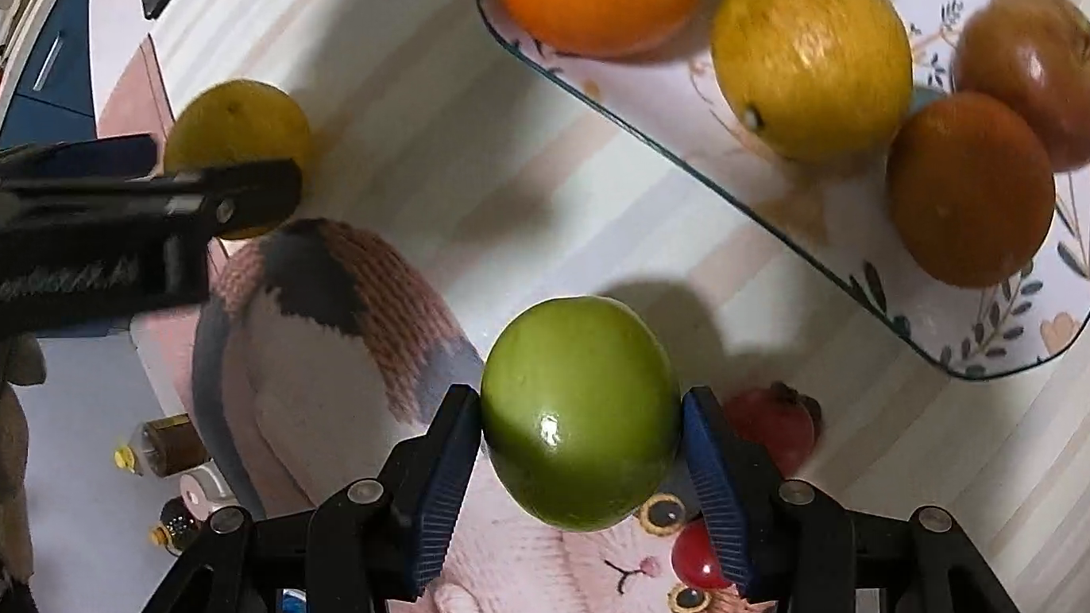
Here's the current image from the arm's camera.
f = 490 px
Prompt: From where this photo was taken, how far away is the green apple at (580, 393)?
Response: around 98mm

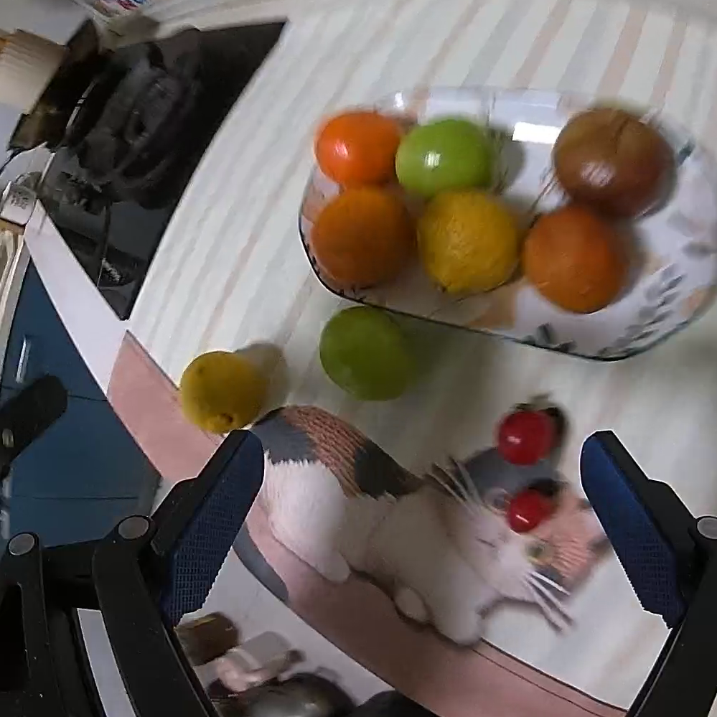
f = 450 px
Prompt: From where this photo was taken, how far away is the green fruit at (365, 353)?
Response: around 241mm

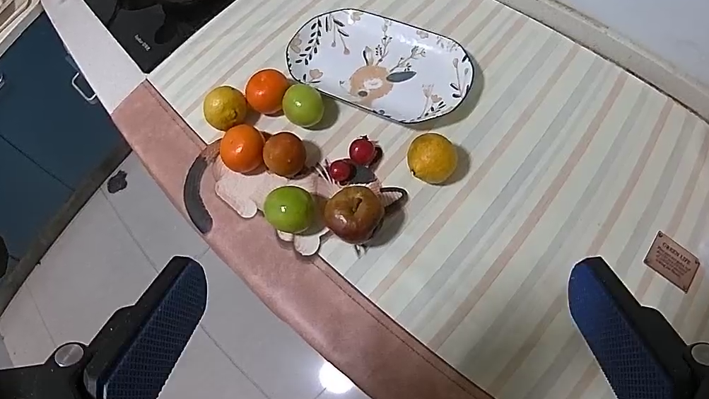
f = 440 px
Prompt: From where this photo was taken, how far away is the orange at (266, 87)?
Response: around 574mm

